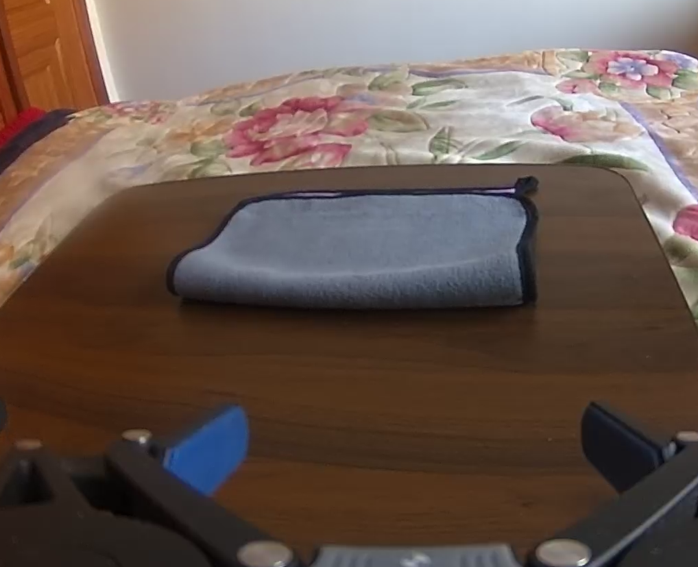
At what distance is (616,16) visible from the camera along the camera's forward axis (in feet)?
4.495

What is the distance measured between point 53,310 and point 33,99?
5.088ft

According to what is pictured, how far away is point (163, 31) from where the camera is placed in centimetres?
176.4

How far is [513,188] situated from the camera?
48.0 cm

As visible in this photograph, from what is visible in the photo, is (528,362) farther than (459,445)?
Yes

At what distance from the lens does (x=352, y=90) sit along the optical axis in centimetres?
91.5

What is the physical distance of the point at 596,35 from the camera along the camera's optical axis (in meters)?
1.432

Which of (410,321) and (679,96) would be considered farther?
(679,96)

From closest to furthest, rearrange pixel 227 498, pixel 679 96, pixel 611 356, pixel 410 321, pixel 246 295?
pixel 227 498 → pixel 611 356 → pixel 410 321 → pixel 246 295 → pixel 679 96

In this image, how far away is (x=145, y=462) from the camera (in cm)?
8.1

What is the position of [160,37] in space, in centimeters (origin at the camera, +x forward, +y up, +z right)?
(178.2, 98.1, -78.8)

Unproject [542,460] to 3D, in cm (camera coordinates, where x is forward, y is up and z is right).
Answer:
(24.9, -9.7, 10.3)

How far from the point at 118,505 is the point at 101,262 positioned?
49.6cm

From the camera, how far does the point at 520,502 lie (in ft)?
0.764

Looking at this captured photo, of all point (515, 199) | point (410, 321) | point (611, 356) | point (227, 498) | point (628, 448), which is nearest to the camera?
point (628, 448)

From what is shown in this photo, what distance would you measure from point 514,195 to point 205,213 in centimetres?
33.7

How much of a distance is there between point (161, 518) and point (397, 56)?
5.905 ft

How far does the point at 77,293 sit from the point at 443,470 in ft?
1.345

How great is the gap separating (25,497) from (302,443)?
0.735 feet

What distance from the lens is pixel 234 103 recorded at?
992 mm

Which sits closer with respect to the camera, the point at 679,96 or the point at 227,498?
the point at 227,498

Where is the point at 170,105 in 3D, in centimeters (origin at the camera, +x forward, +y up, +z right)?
(108.9, 41.2, -42.8)

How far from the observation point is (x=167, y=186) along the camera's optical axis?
2.157 feet
